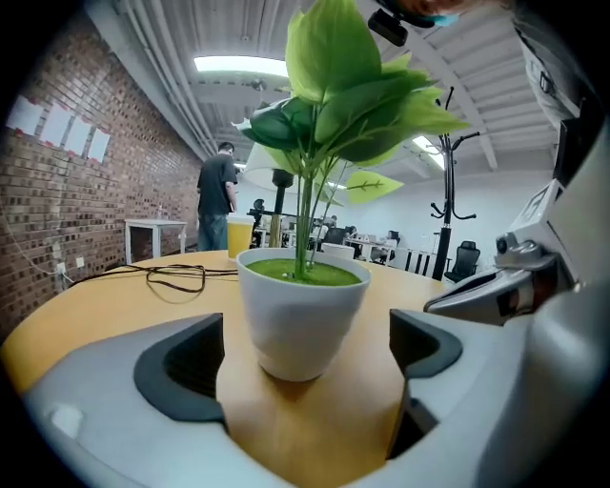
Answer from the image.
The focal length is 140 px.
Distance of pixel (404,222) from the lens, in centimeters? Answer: about 383.6 centimeters
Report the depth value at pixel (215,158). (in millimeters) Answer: about 1265 millimeters
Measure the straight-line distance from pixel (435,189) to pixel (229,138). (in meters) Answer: about 5.287 meters
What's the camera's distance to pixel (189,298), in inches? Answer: about 6.9 inches
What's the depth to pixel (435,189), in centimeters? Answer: about 296.5 centimeters
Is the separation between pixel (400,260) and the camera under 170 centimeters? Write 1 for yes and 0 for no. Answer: 0
